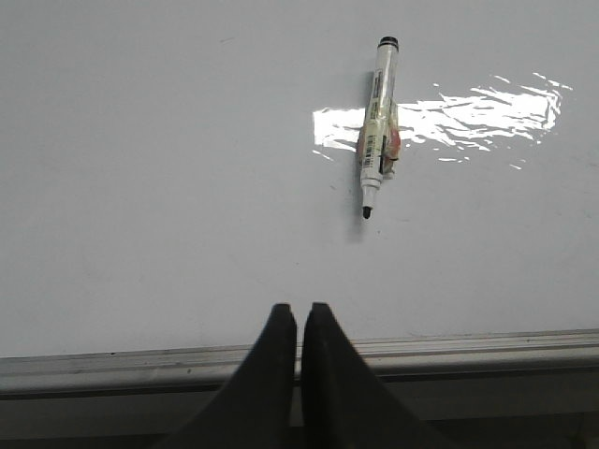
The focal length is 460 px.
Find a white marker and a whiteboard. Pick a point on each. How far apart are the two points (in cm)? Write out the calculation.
White marker: at (379, 112), depth: about 31.9 cm
Whiteboard: at (180, 195), depth: about 32.7 cm
Offset in the image plane: about 15.1 cm
Depth offset = 32.7 - 31.9 = 0.8 cm
Total distance = sqrt(offset in the image plane^2 + depth offset^2) = sqrt(15.1^2 + 0.8^2) = 15.1 cm
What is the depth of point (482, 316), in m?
0.300
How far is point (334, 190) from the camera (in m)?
0.327
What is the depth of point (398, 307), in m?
0.301
